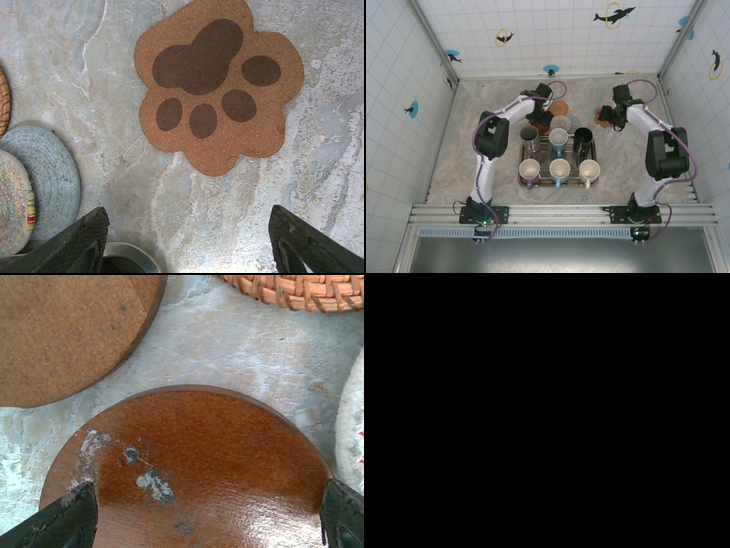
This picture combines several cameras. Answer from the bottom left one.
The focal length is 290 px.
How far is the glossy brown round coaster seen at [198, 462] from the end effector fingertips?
12 millimetres

